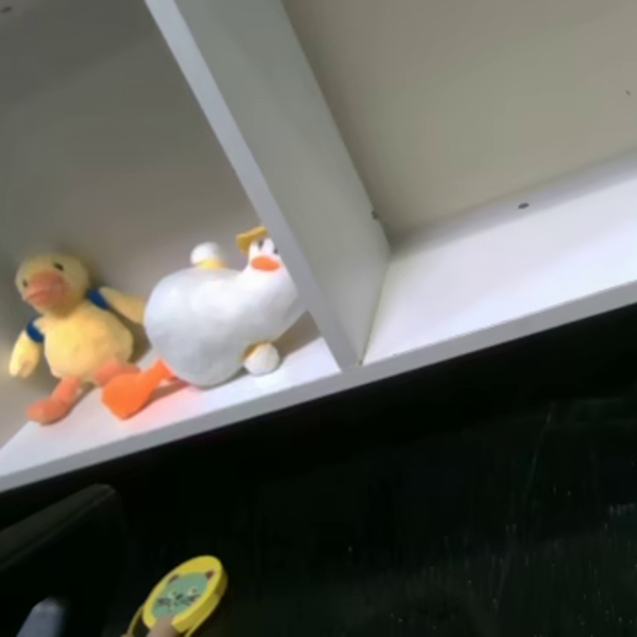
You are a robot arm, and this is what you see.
- Locate the white duck plush and estimate the distance from the camera (cm).
- [216, 319], 35.3 cm
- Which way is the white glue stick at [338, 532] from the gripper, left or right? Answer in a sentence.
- I don't see a white glue stick.
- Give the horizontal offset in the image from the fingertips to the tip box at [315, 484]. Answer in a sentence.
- This image doesn't seem to have a tip box in it.
